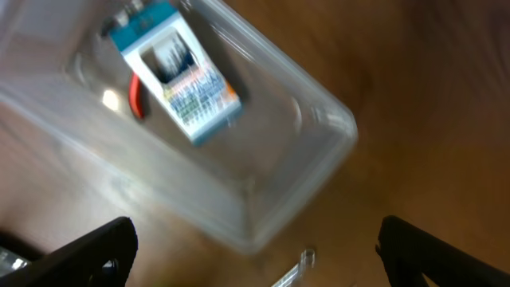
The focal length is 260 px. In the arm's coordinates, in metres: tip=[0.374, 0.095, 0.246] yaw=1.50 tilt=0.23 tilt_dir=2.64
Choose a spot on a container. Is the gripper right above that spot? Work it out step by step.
Container: pixel (237, 183)
Where the gripper would land: (234, 126)
Gap right in the picture ≈ 0.004 m
Gap up in the picture ≈ -0.082 m
Picture right, in the arm's axes = (cos(yaw), sin(yaw)) = (cos(1.50), sin(1.50)) = (0.071, 0.997)
Picture up, in the arm's axes = (-sin(yaw), cos(yaw)) = (-0.997, 0.071)
Move = gap right × picture right + gap up × picture up = 0.004 × (0.071, 0.997) + (-0.082) × (-0.997, 0.071) = (0.082, -0.002) m
Target = tip + move = (0.374, 0.095) + (0.082, -0.002) = (0.456, 0.093) m
Distance to move = √(0.082² + (-0.002)²) = 0.082 m
Lined up (within 0.02 m)? 0.082 ≥ 0.02, so no
